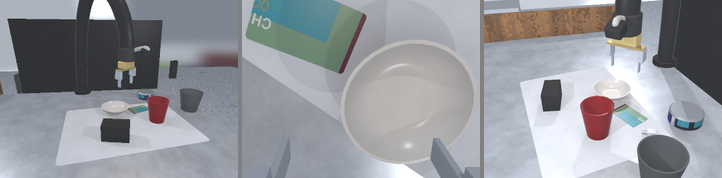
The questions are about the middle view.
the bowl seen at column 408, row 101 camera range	24.3 centimeters
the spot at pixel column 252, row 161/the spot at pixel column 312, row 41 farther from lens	the spot at pixel column 252, row 161
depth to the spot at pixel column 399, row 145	24.8 centimeters
